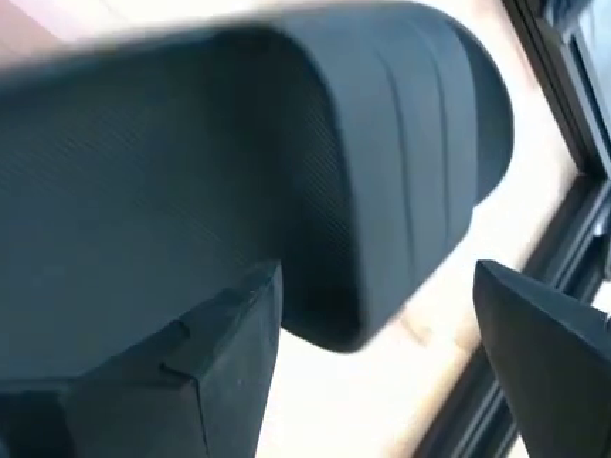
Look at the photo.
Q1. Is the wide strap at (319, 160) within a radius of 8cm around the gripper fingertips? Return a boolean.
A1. True

